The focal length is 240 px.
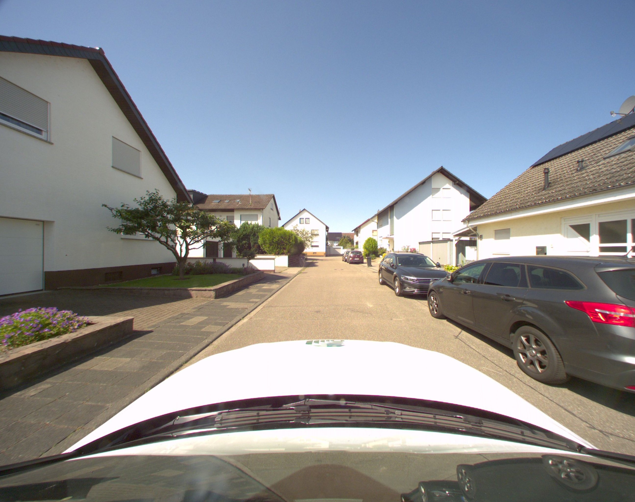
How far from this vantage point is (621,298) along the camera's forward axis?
2219mm

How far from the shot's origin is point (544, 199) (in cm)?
916

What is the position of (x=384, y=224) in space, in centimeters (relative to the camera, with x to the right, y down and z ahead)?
(953, -367, 3588)

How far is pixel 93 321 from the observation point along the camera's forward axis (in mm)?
4043

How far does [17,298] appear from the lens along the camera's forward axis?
6.30 m

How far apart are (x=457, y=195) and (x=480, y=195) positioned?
2423mm

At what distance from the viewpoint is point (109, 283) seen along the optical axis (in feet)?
30.6

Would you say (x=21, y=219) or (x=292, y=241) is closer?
(x=21, y=219)

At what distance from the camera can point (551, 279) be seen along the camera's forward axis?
303 centimetres

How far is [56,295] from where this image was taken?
692 cm

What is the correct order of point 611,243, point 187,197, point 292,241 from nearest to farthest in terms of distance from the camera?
1. point 611,243
2. point 187,197
3. point 292,241

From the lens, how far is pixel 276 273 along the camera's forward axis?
634 inches

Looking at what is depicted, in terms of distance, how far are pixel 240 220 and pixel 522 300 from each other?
33715 millimetres

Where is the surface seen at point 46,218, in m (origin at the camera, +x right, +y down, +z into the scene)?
(-8.32, -0.93, 7.19)

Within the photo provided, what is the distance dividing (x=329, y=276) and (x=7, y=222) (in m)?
11.9

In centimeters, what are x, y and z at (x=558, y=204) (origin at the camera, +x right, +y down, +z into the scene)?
(861, -162, 866)

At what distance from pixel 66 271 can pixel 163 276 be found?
3842 mm

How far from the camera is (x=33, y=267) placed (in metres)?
7.19

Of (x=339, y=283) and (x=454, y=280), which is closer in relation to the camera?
(x=454, y=280)

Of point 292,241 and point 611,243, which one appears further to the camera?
point 292,241

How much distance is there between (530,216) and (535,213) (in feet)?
2.99

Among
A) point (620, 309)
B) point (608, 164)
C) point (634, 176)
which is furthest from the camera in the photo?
point (608, 164)

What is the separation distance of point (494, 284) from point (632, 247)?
24.7ft
